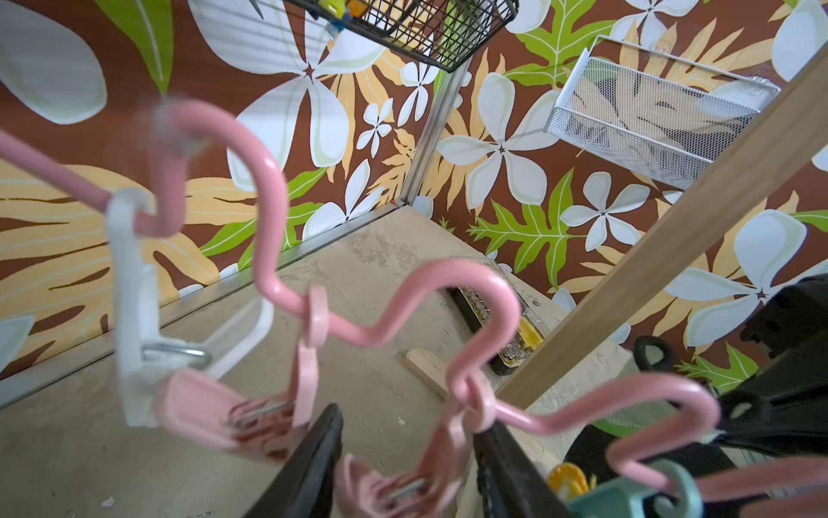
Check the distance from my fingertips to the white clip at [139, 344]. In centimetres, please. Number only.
8.4
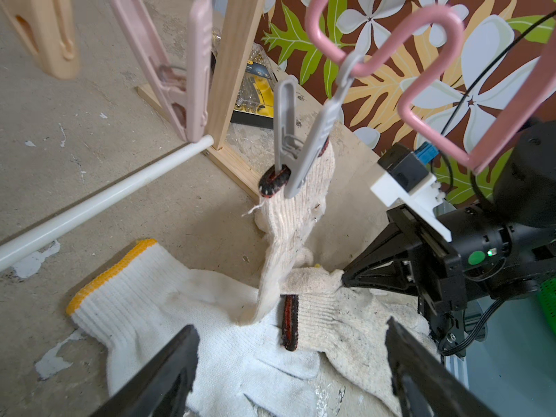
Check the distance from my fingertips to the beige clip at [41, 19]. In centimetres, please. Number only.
13.1
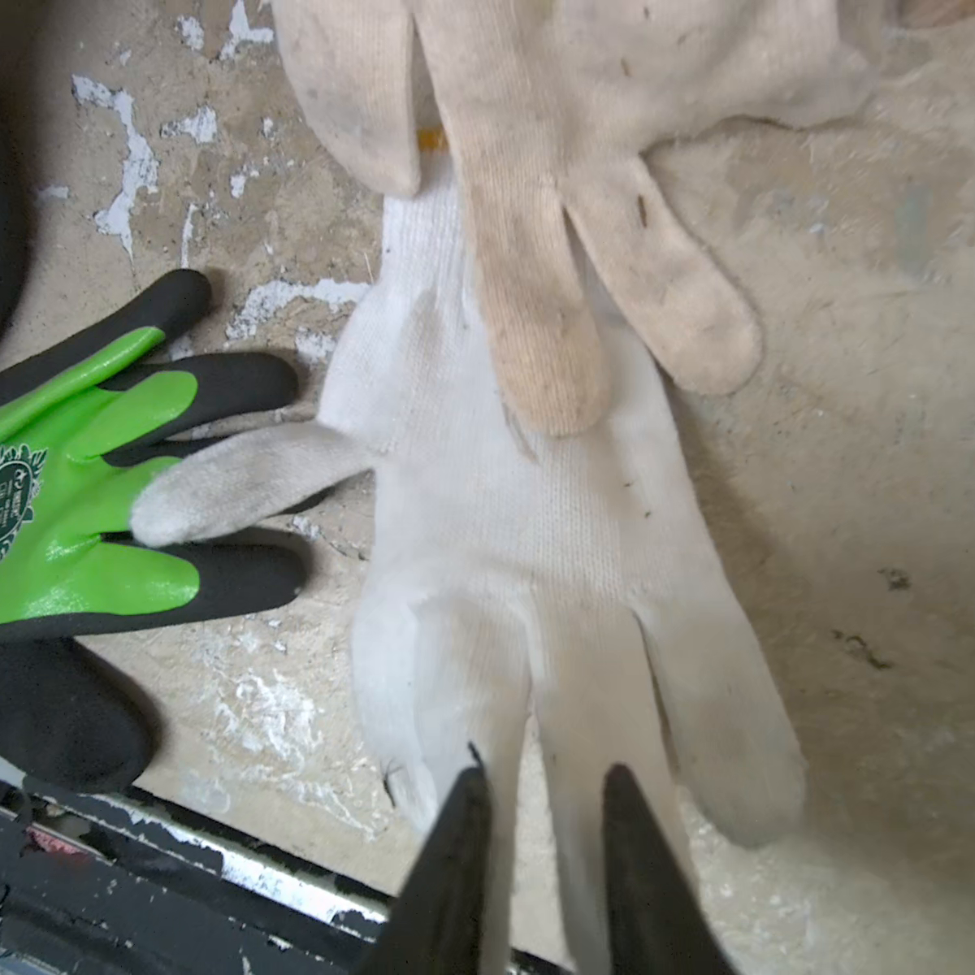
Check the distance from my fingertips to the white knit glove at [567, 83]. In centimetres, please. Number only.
15.4
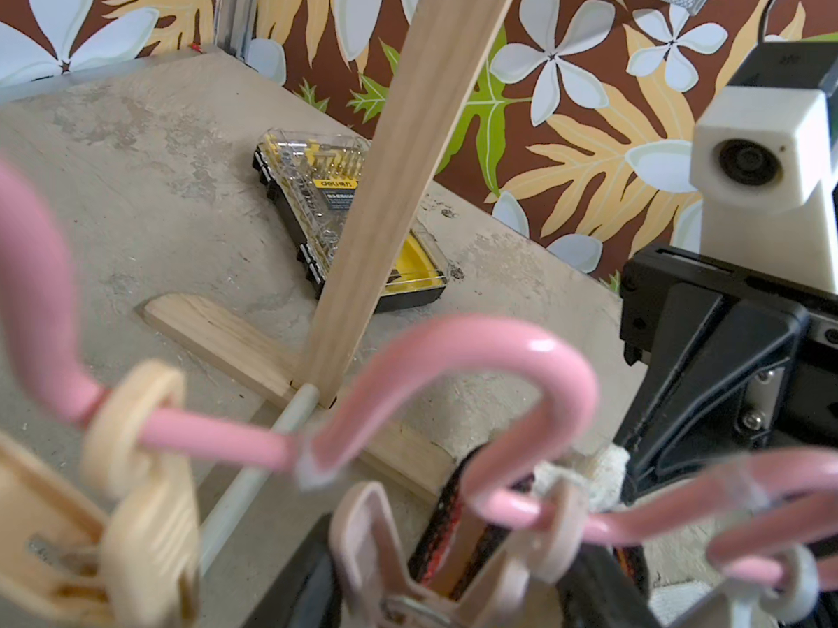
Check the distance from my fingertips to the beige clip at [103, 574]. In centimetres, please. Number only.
5.9
